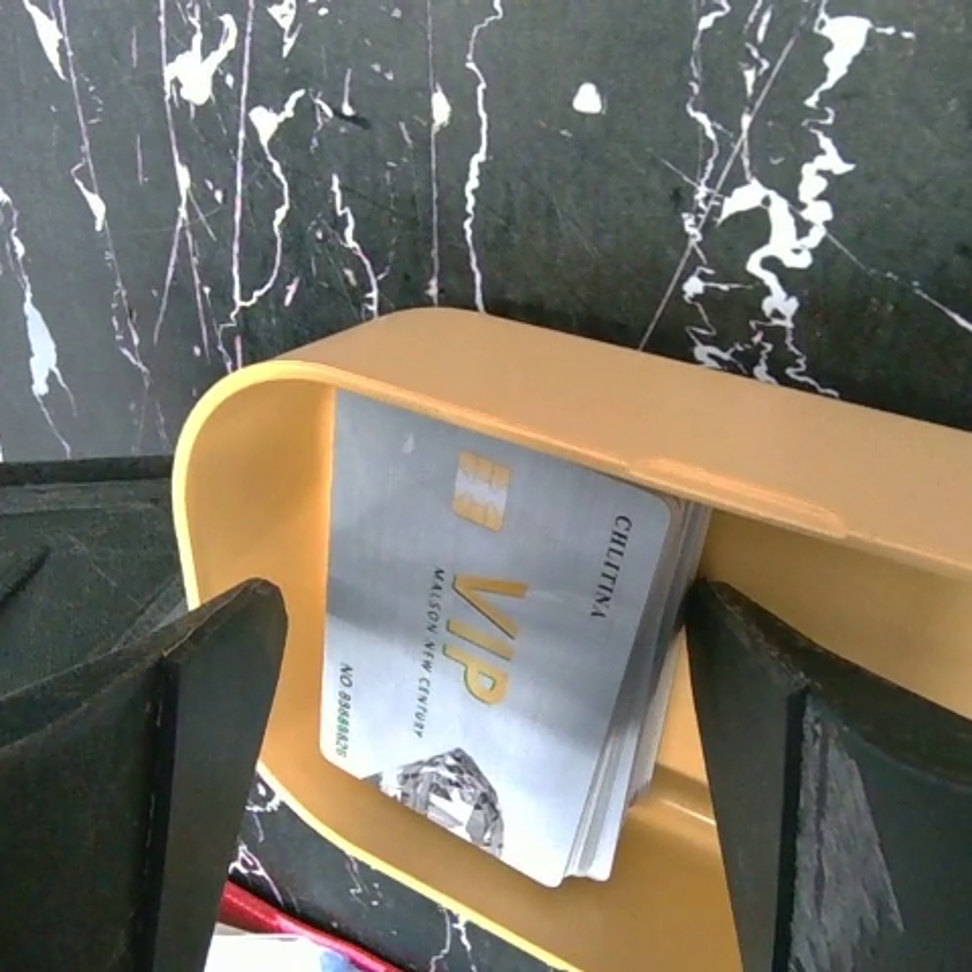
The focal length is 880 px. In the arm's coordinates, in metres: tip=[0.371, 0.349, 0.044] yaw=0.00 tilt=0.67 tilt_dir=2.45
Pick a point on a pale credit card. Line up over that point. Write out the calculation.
Pale credit card: at (491, 541)
Going straight down, the gripper lands at: (479, 598)
Offset right in the image ≈ 0.009 m
Offset up in the image ≈ 0.018 m
Image right, in the arm's axes = (cos(yaw), sin(yaw)) = (cos(0.00), sin(0.00)) = (1.000, 0.000)
Image up, in the arm's axes = (-sin(yaw), cos(yaw)) = (0.000, 1.000)
Move = offset right × image right + offset up × image up = 0.009 × (1.000, 0.000) + 0.018 × (0.000, 1.000) = (0.009, 0.018) m
Target = tip + move = (0.371, 0.349) + (0.009, 0.018) = (0.380, 0.367) m
Distance to move = √(0.009² + 0.018²) = 0.02012 m
Lined up before moving (within 0.02 m)? 0.02012 ≥ 0.02, so no
